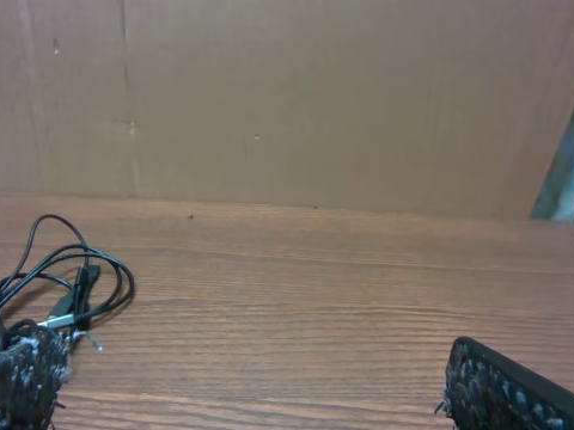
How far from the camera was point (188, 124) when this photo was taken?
1.895ft

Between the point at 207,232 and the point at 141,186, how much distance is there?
0.164 metres

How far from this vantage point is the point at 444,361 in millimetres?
357

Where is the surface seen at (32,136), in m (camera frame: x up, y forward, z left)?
(0.121, 0.570, 0.393)

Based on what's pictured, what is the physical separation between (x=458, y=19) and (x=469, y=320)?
39.9 cm

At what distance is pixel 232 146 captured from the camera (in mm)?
595

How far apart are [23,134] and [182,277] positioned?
0.373 m

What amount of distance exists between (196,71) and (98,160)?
0.211 m

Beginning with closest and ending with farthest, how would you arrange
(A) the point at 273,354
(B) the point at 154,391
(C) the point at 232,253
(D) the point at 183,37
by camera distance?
(B) the point at 154,391, (A) the point at 273,354, (C) the point at 232,253, (D) the point at 183,37

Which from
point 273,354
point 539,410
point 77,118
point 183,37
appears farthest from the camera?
point 77,118

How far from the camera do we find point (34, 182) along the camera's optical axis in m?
0.598

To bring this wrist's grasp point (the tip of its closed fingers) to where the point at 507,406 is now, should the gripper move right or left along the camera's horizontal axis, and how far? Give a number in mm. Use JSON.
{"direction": "right", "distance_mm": 48}

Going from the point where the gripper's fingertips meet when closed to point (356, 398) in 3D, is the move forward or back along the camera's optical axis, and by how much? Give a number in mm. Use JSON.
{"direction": "forward", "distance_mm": 216}

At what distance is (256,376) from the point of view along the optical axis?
1.048 feet

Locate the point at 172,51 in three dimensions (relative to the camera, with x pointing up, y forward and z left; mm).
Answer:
(231, 536, 162)

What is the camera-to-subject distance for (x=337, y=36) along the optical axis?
54.0 centimetres

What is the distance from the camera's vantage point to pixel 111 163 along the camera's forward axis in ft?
1.950

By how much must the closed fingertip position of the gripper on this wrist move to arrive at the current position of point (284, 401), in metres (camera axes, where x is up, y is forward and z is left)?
(-0.111, 0.206, -0.004)

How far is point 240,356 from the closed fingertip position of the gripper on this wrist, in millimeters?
261

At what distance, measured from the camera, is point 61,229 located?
50.4 centimetres

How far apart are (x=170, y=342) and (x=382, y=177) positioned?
0.420 m

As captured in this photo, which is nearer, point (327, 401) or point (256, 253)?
point (327, 401)

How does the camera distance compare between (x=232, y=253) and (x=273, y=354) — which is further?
(x=232, y=253)

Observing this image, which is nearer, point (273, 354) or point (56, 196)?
point (273, 354)

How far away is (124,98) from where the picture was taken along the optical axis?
0.557 m

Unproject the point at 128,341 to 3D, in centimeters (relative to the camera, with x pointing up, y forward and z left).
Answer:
(-11.4, 34.0, 14.3)

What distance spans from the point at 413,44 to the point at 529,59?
0.549ft
